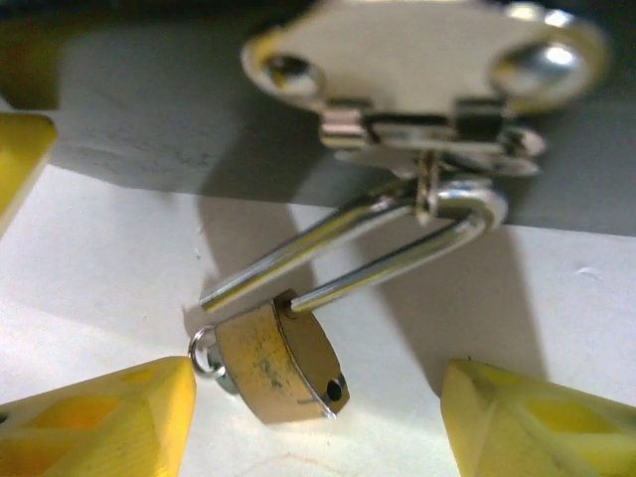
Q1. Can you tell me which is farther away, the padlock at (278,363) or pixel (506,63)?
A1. The padlock at (278,363) is more distant.

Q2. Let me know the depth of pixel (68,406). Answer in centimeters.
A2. Approximately 7.0 centimeters.

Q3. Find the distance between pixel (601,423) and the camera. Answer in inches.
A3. It's roughly 2.5 inches from the lens.

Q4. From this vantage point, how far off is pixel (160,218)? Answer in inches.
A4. 5.2 inches from the camera.

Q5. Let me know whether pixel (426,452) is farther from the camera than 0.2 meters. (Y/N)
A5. N

